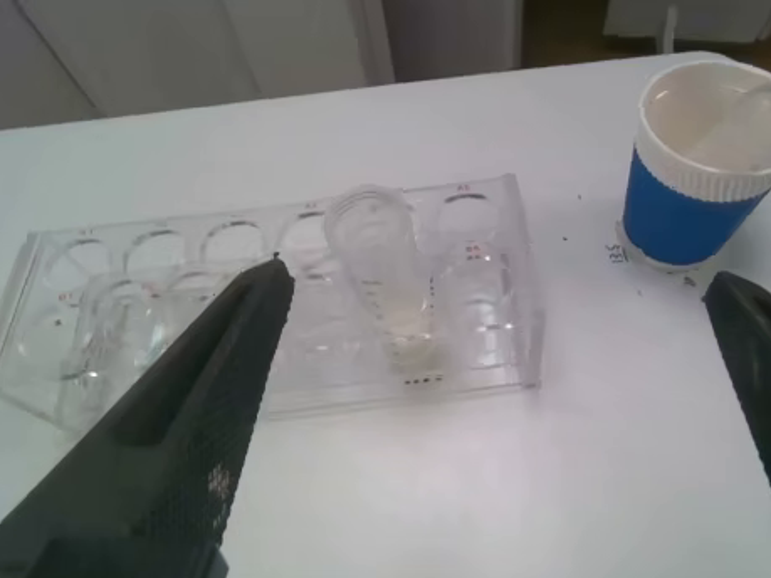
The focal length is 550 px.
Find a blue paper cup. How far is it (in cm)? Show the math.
Pixel: (728, 120)
Opposite edges: (641, 104), (755, 206)
Size in pixels = √((755 − 641)² + (206 − 104)²) = 153 px
Physical size ≈ 7.1 cm
Distance from the camera = focal length × physical size ÷ size in pixels = 550 × 7.1 ÷ 153 = 25.5 cm
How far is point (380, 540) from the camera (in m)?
0.25
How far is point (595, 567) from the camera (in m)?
0.24
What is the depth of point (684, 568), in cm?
23.6
